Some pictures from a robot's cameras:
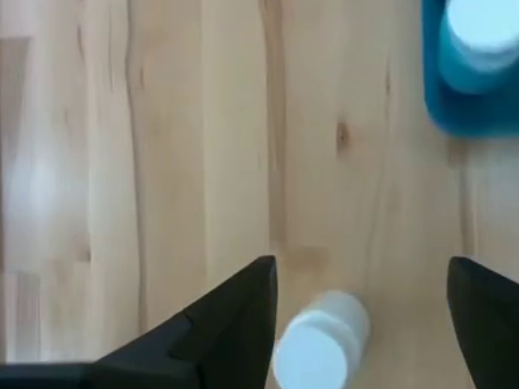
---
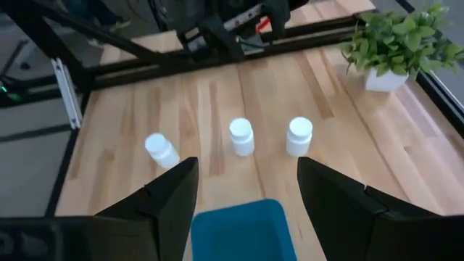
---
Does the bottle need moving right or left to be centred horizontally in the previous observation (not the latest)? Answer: left
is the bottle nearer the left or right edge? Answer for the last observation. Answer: left
